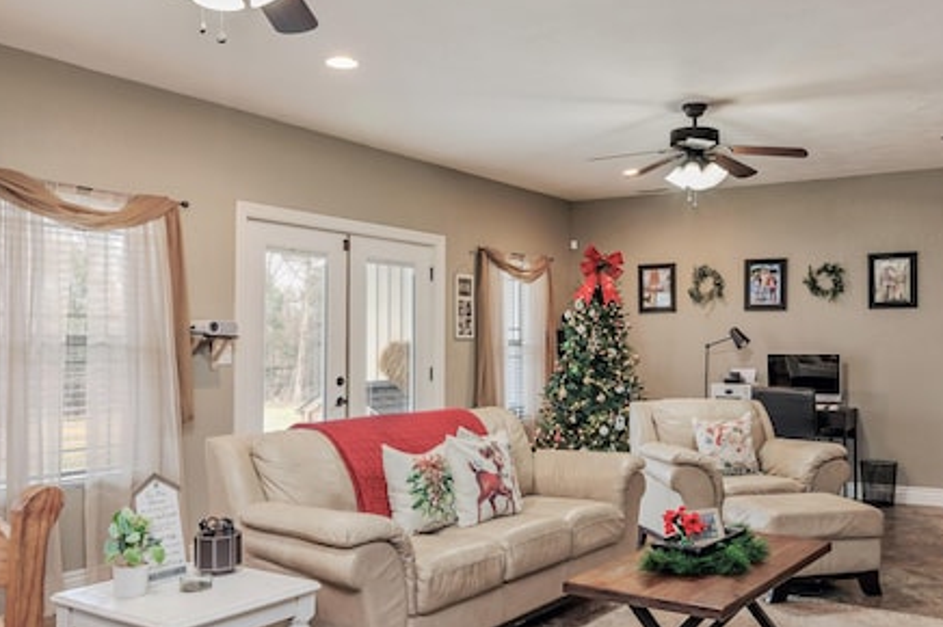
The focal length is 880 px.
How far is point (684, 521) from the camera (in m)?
3.338
